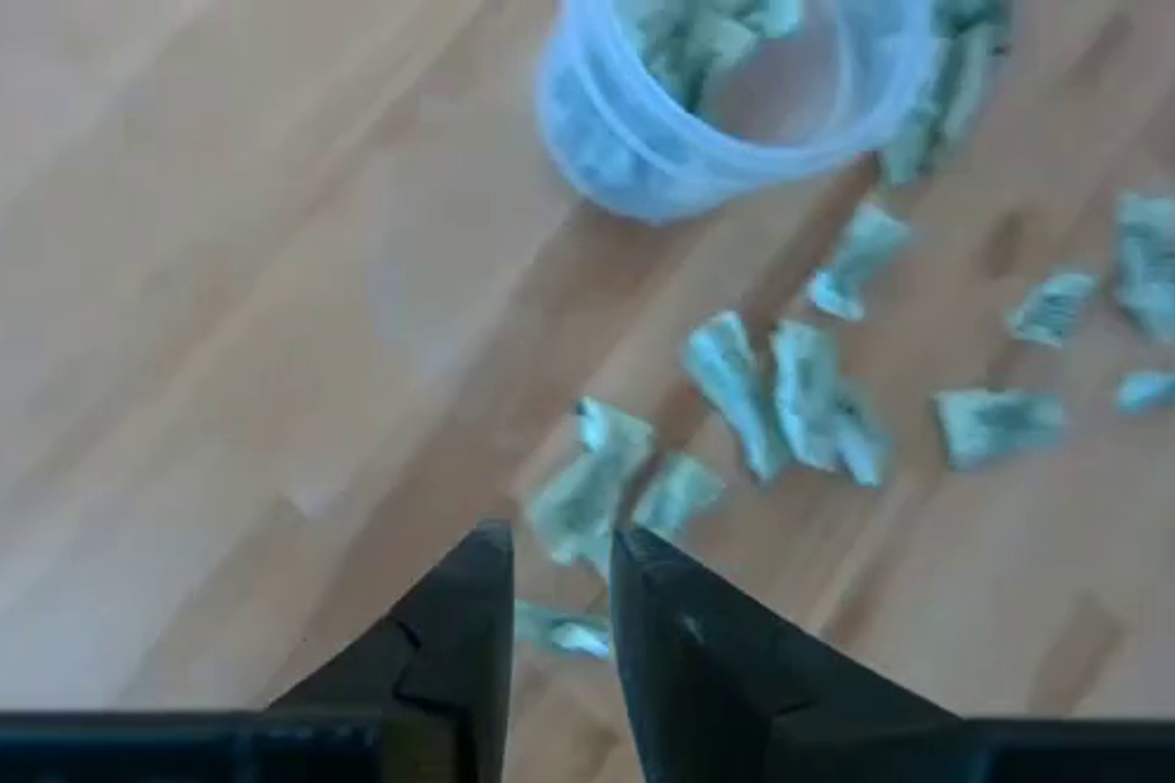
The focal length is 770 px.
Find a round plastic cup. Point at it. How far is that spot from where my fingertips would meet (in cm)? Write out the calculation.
Where the fingertips would meet: pixel (571, 566), depth: about 11.0 cm
Round plastic cup: pixel (812, 102), depth: about 31.0 cm
Forward = object depth - fingertip depth = 31.0 - 11.0 = 20.0 cm
Right of the fingertips: about 11.7 cm
Down from the fingertips: about -15.4 cm
Distance = sqrt(forward^2 + right^2 + down^2) = sqrt(20.0^2 + 11.7^2 + (-15.4)^2) = 27.8 cm
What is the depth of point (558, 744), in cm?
26.1
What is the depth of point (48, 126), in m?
0.233
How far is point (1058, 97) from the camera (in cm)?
34.6
